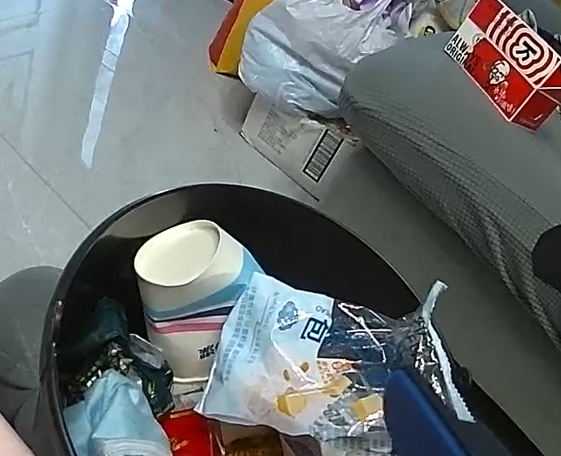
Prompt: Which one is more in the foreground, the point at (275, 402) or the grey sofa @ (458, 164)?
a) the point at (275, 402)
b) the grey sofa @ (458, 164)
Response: a

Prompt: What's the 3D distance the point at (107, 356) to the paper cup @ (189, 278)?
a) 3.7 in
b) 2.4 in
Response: b

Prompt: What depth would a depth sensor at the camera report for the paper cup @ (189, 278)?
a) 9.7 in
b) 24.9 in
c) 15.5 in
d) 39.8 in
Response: a

